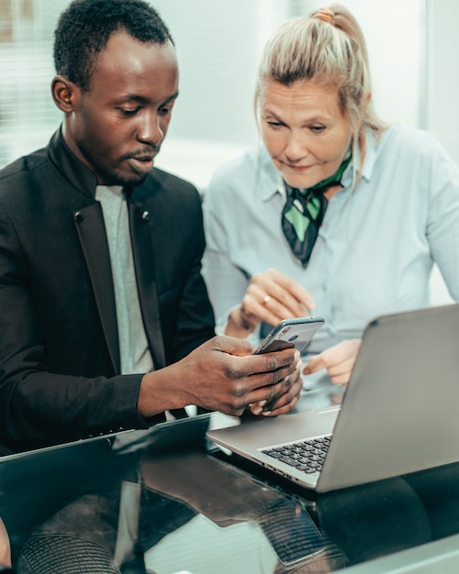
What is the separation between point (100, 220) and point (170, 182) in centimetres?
29

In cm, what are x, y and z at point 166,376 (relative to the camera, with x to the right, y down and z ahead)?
(-10, 14, 128)

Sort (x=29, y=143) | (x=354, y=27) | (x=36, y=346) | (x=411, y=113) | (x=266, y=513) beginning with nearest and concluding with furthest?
1. (x=266, y=513)
2. (x=36, y=346)
3. (x=354, y=27)
4. (x=29, y=143)
5. (x=411, y=113)

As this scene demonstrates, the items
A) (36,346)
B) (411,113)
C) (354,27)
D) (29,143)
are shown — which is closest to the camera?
(36,346)

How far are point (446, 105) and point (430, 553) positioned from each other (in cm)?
240

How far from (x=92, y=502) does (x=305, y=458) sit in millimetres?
292

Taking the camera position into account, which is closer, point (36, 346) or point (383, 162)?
point (36, 346)

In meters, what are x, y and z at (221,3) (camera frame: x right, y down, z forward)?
(-0.03, -0.94, 2.74)

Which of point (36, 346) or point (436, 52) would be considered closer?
point (36, 346)

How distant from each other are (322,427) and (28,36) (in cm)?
170

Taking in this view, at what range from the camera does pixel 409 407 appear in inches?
38.2

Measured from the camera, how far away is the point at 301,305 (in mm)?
1604

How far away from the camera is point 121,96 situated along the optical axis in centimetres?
150

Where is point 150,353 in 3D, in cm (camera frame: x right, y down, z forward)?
(-16, 14, 171)

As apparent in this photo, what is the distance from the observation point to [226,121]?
9.35 feet

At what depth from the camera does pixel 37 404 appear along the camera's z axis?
1.37 m

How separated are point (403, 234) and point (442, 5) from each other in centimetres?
133

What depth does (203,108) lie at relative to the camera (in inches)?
110

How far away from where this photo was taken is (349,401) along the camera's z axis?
0.91 meters

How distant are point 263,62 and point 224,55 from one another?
1.05 meters

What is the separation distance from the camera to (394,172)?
75.4 inches

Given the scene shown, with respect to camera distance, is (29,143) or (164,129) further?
(29,143)

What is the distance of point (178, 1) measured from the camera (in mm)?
2641
